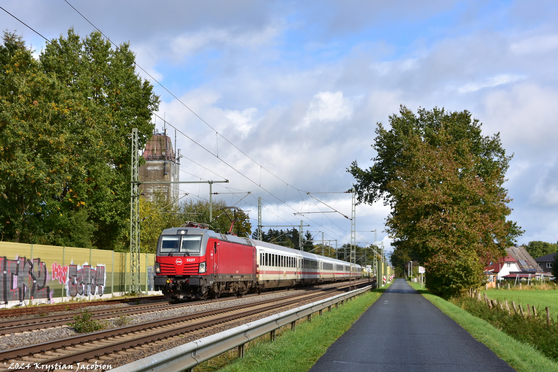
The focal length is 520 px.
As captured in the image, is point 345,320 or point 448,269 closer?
point 345,320

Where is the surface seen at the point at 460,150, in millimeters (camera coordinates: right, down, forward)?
(13375, -2642, 38438)

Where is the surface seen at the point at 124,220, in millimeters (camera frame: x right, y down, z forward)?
(-10989, 2452, 37219)

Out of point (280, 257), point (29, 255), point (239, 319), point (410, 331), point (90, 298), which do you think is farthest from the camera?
point (280, 257)

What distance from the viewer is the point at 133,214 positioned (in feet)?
115

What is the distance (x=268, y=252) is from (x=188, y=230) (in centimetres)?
1283

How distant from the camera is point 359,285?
54.5 meters

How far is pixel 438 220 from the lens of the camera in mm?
36156

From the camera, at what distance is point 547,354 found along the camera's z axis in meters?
15.6

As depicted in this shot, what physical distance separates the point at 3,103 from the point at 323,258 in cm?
4030

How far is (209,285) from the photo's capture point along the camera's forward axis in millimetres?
24969

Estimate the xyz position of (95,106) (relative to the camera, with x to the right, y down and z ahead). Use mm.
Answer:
(-11260, -4871, 32031)

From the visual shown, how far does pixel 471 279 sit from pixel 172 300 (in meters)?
19.9

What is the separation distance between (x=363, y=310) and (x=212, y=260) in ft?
24.9

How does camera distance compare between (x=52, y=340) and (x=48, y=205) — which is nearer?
(x=52, y=340)

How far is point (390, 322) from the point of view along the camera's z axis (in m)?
16.9

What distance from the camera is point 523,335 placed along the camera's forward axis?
18.3 metres

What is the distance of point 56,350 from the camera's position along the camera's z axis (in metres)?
10.1

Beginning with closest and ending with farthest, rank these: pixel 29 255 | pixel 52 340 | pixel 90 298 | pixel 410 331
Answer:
pixel 52 340 → pixel 410 331 → pixel 29 255 → pixel 90 298

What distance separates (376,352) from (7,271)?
1648cm

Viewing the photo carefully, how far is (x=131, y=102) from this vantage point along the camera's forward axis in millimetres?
38906

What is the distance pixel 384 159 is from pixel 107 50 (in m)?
24.2

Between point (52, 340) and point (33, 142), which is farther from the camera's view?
point (33, 142)
